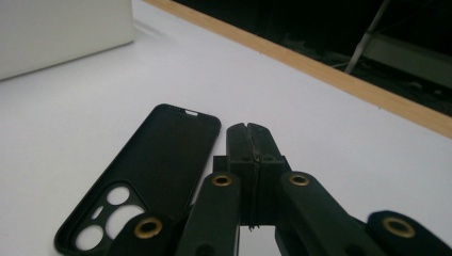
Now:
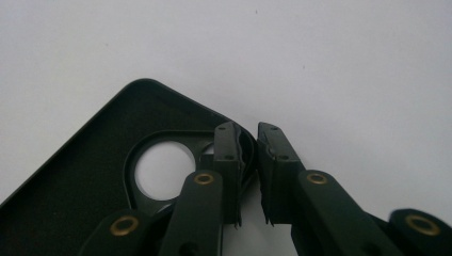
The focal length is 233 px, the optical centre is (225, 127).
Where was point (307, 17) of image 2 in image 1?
[238, 113]
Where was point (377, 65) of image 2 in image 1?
[278, 138]
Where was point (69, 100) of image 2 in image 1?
[96, 166]
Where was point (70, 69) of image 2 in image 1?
[96, 148]
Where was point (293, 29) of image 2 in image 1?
[230, 120]
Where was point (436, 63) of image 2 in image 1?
[309, 136]
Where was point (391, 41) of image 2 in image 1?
[285, 125]
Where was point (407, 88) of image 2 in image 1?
[294, 150]
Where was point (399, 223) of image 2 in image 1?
on the gripper
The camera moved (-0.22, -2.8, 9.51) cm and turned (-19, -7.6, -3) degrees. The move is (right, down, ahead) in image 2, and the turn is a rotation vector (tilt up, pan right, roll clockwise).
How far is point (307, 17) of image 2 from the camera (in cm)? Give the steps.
Match in image 1: (238, 113)
Lens distortion: small
With the camera's turn undone = (238, 113) rotated by (19, 7.6, 3) degrees = (275, 31)
Parallax in x = 275 − 307 = -32 px
Pixels from centre = 275 − 225 = 50 px
Depth = (focal length × move right − pixels from centre × move ahead) ÷ parallax = (233 × (-0.22) − 50 × 9.51) ÷ (-32) = (-51.26 − 475.5) ÷ (-32) = -526.76 ÷ (-32) = 16.5 cm
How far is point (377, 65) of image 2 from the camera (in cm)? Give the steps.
Match in image 1: (278, 138)
Lens distortion: small
With the camera's turn undone = (278, 138) rotated by (19, 7.6, 3) degrees = (316, 62)
Parallax in x = 316 − 377 = -61 px
Pixels from centre = 316 − 225 = 91 px
Depth = (focal length × move right − pixels from centre × move ahead) ÷ parallax = (233 × (-0.22) − 91 × 9.51) ÷ (-61) = (-51.26 − 865.41) ÷ (-61) = -916.67 ÷ (-61) = 15.0 cm
